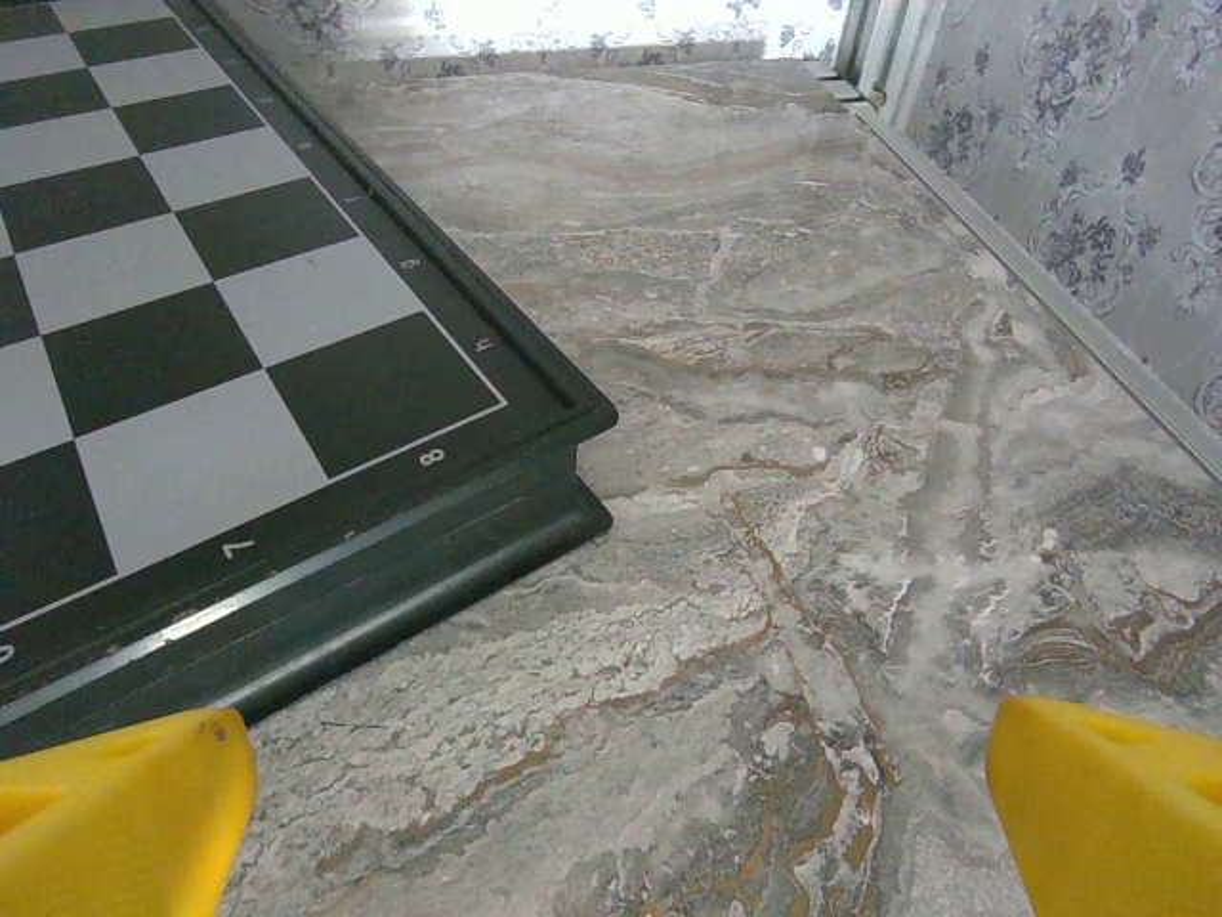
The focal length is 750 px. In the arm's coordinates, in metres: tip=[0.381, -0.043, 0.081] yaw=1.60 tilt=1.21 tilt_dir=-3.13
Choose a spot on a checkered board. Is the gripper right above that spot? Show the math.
Checkered board: at (210, 325)
Going straight down, the gripper lands at: (613, 882)
Offset right in the picture ≈ -0.096 m
Offset up in the picture ≈ 0.109 m
Picture right, in the arm's axes = (cos(yaw), sin(yaw)) = (cos(1.60), sin(1.60)) = (-0.029, 1.000)
Picture up, in the arm's axes = (-sin(yaw), cos(yaw)) = (-1.000, -0.029)
Move = offset right × picture right + offset up × picture up = -0.096 × (-0.029, 1.000) + 0.109 × (-1.000, -0.029) = (-0.106, -0.099) m
Target = tip + move = (0.381, -0.043) + (-0.106, -0.099) = (0.275, -0.142) m
Distance to move = √((-0.106)² + (-0.099)²) = 0.145 m
Lined up (within 0.02 m)? 0.145 ≥ 0.02, so no
